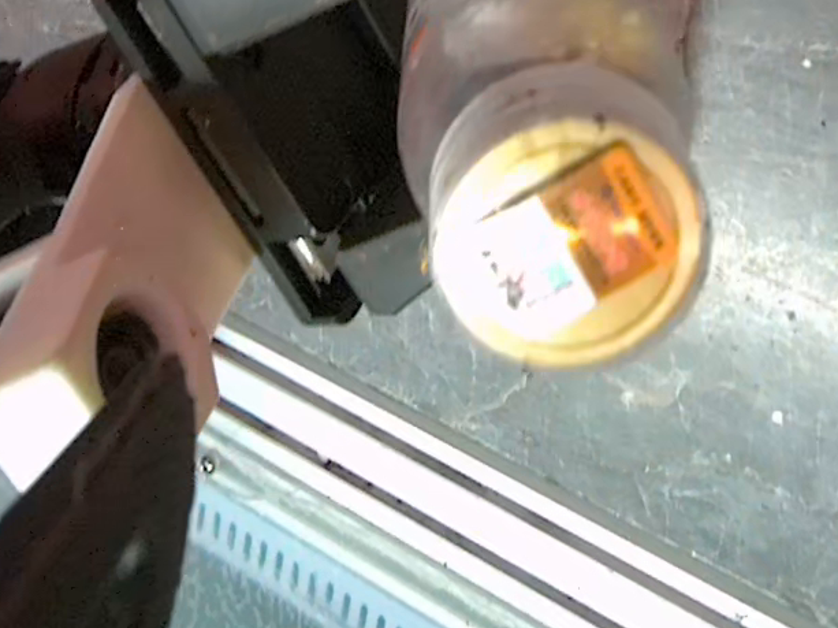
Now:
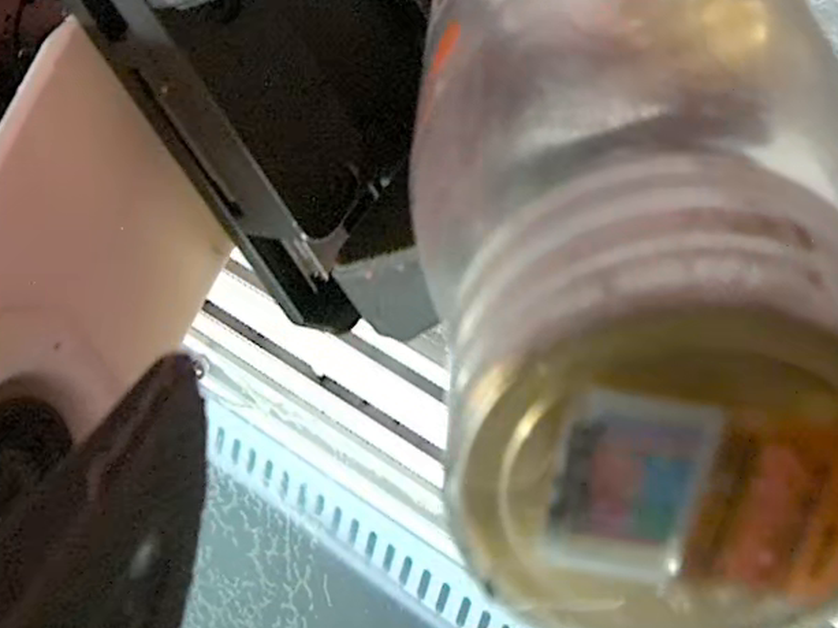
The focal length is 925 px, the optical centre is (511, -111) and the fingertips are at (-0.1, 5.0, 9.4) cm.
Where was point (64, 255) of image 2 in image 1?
[147, 230]
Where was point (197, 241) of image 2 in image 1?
[228, 250]
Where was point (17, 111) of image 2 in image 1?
[102, 138]
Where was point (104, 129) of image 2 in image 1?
[163, 153]
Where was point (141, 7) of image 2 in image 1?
[193, 57]
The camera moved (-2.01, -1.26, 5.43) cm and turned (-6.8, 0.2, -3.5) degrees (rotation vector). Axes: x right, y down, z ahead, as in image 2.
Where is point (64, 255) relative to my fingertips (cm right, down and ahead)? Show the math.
In image 1: (147, 230)
Lens distortion: small
With the camera's turn undone = (147, 230) rotated by (6.8, -0.2, 3.5) degrees = (140, 89)
Shift in y = 89 − 255 = -166 px
Pixels from centre = 89 − (-111) = 200 px
Depth = (focal length × move down − pixels from centre × move ahead) / shift = (925 × (-1.26) − 200 × 5.43) / (-166) = (-1165.5 − 1086) / (-166) = -2251.5 / (-166) = 13.6 cm
Right of the camera ≈ -6.6 cm
Down from the camera ≈ 5.0 cm
From the fingertips = (right, down, depth) − fingertips = (-6.6, 5.0, 13.6) − (-0.1, 5.0, 9.4) = (-6.5, 0.0, 4.2) cm
Between the fingers? no
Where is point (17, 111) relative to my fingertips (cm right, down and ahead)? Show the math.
In image 1: (102, 138)
Lens distortion: small
With the camera's turn undone = (102, 138) rotated by (6.8, -0.2, 3.5) degrees = (97, -1)
Shift in y = -1 − 111 = -112 px
Pixels from centre = -1 − (-111) = 110 px
Depth = (focal length × move down − pixels from centre × move ahead) / shift = (925 × (-1.26) − 110 × 5.43) / (-112) = (-1165.5 − 597.3) / (-112) = -1762.8 / (-112) = 15.7 cm
Right of the camera ≈ -8.4 cm
Down from the camera ≈ 3.6 cm
From the fingertips = (right, down, depth) − fingertips = (-8.4, 3.6, 15.7) − (-0.1, 5.0, 9.4) = (-8.3, -1.4, 6.3) cm
Between the fingers? no
